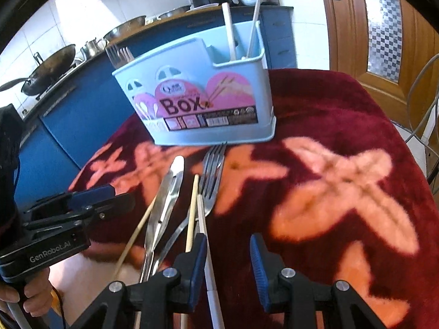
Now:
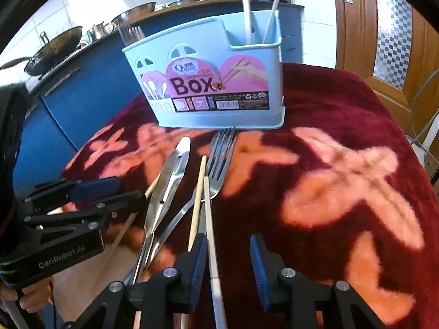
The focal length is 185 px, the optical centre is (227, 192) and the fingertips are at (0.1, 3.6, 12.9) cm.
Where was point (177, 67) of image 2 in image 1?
[165, 89]
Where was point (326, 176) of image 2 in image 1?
[315, 187]
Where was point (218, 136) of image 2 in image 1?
[210, 154]
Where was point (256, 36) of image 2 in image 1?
[240, 49]
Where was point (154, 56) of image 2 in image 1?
[143, 79]
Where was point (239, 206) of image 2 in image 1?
[231, 223]
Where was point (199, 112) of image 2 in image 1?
[191, 130]
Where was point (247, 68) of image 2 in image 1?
[232, 85]
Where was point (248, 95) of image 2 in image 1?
[236, 111]
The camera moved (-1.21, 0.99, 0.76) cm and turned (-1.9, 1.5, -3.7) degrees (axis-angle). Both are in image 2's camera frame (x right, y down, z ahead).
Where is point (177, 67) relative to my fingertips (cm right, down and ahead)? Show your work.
Match in image 1: (165, 89)
Lens distortion: too large to triangulate
Depth by eye ≈ 16.3 cm
Right of the camera ≈ -5.4 cm
Down from the camera ≈ -13.6 cm
From the fingertips = (right, down, depth) - fingertips = (-5.4, -13.6, 16.3) - (0.1, 3.6, 12.9) = (-5.5, -17.2, 3.4) cm
Is that point where the fingertips would close? no
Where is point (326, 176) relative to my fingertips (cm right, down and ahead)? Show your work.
Match in image 1: (315, 187)
Lens distortion: too large to triangulate
Depth by eye ≈ 14.8 cm
Right of the camera ≈ 8.8 cm
Down from the camera ≈ -1.4 cm
From the fingertips = (right, down, depth) - fingertips = (8.8, -1.4, 14.8) - (0.1, 3.6, 12.9) = (8.7, -5.0, 1.9) cm
Is that point where the fingertips would close? no
